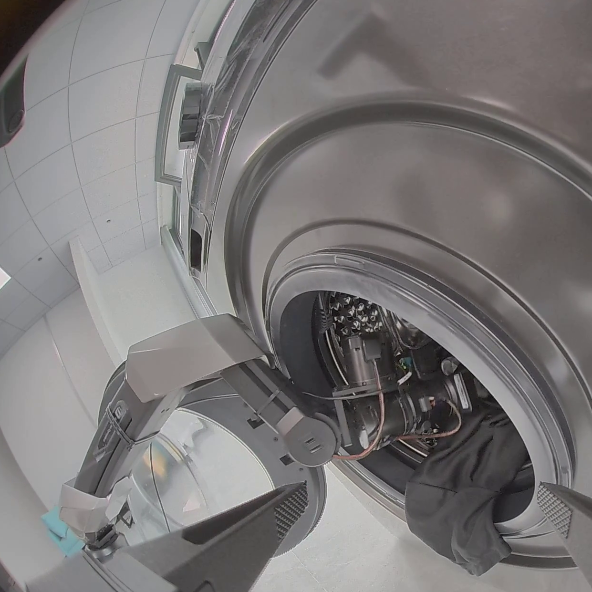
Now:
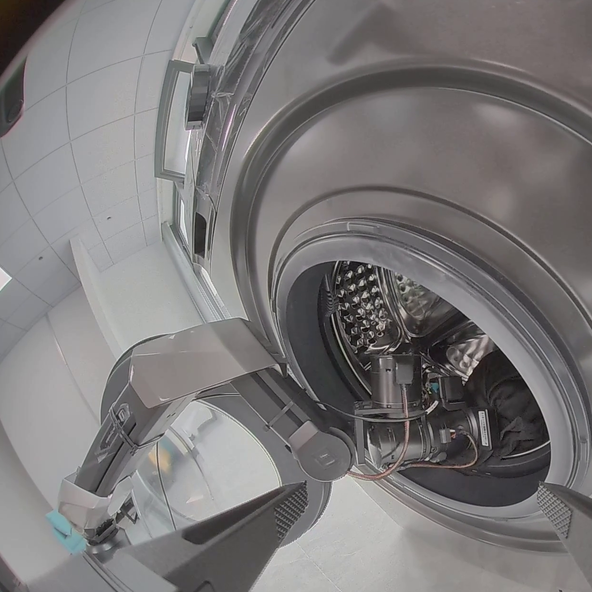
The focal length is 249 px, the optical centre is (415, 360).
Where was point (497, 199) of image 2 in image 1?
[479, 240]
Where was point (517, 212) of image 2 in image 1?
[499, 254]
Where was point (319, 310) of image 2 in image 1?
[313, 327]
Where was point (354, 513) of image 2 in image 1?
[349, 522]
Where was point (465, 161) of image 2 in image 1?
[447, 201]
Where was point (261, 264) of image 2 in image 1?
[255, 285]
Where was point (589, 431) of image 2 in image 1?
[571, 461]
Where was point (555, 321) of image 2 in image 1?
[537, 359]
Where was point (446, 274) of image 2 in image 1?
[430, 310]
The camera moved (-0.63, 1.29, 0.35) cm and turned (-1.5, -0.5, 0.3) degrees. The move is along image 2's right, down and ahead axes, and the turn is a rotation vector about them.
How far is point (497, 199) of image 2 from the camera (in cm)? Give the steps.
Match in image 1: (479, 240)
Lens distortion: too large to triangulate
Estimated depth ≈ 7.8 cm
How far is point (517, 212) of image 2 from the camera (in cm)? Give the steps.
Match in image 1: (499, 254)
Lens distortion: too large to triangulate
Estimated depth ≈ 7.8 cm
